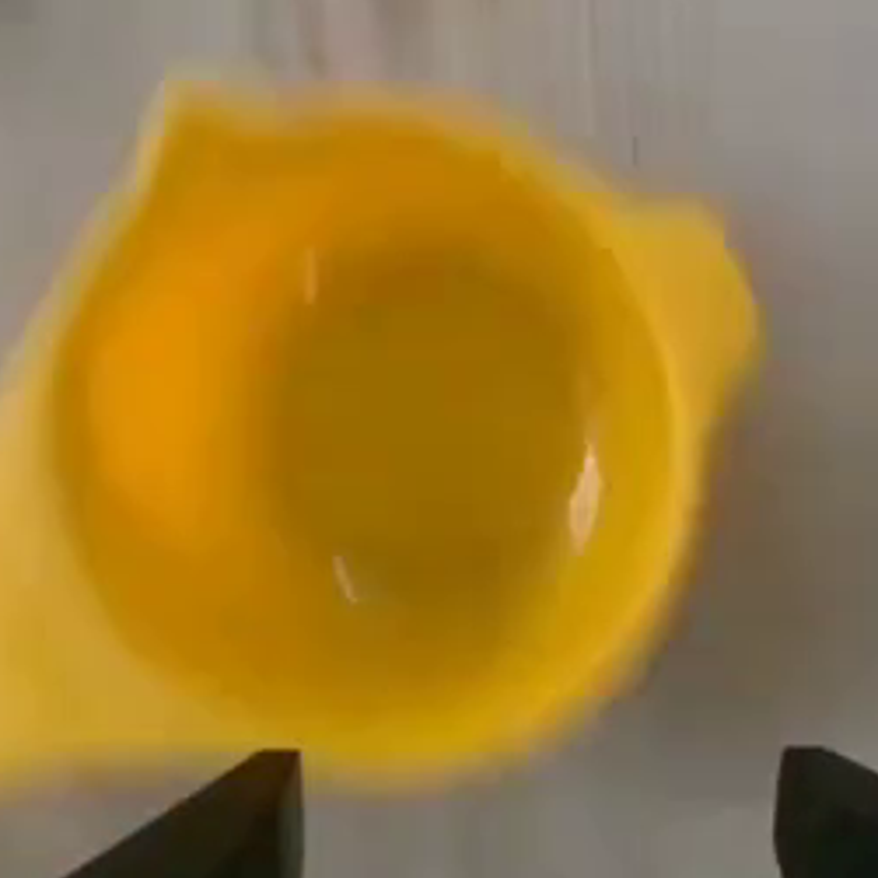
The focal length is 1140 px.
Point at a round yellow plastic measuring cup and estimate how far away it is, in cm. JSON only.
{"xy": [323, 459], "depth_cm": 14.8}
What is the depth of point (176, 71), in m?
0.15
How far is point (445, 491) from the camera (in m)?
0.15
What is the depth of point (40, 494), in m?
0.12
